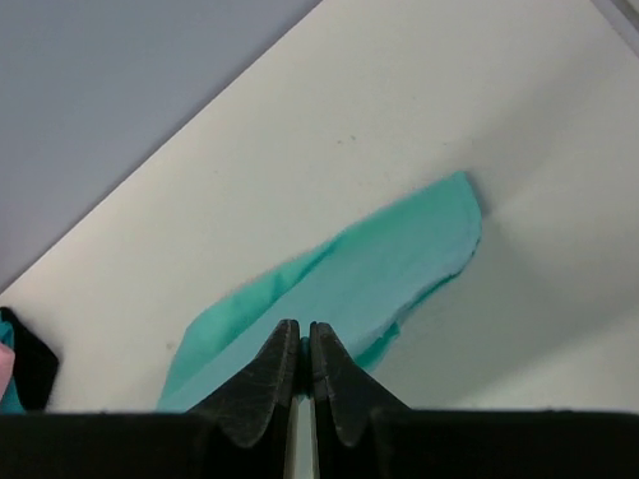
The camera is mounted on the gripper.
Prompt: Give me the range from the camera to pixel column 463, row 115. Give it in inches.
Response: Somewhere near 20.5 in.

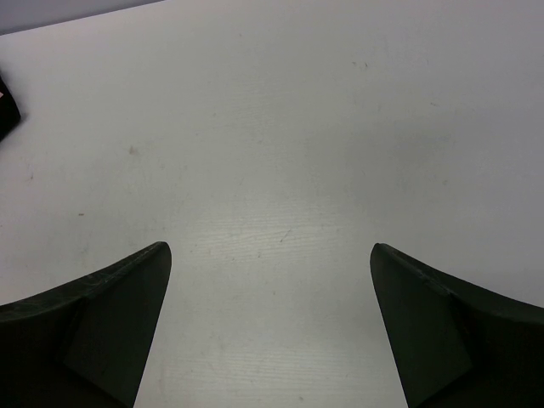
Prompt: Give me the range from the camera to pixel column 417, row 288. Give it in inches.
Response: Somewhere near 3.9 in.

